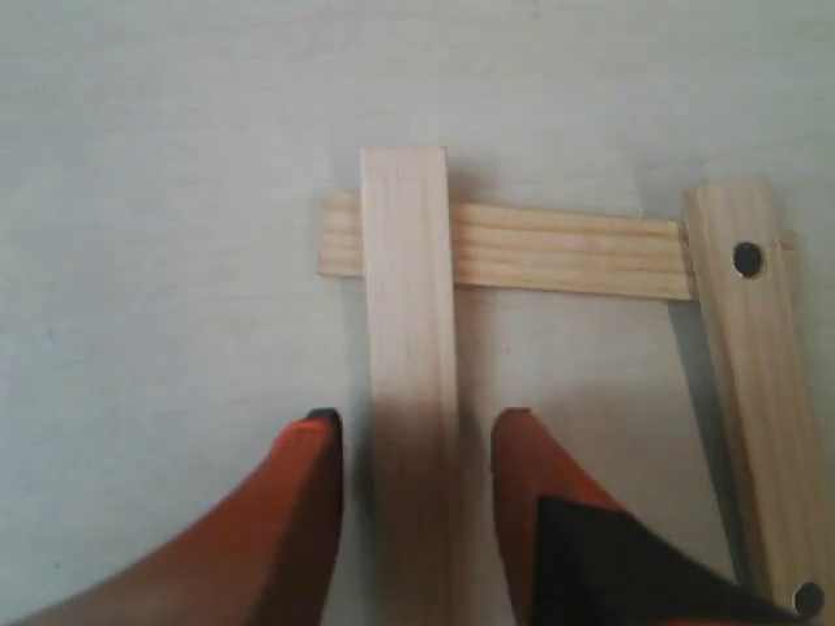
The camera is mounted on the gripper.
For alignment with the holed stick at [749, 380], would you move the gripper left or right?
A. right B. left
A
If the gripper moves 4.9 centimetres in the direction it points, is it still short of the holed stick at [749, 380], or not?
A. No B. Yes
A
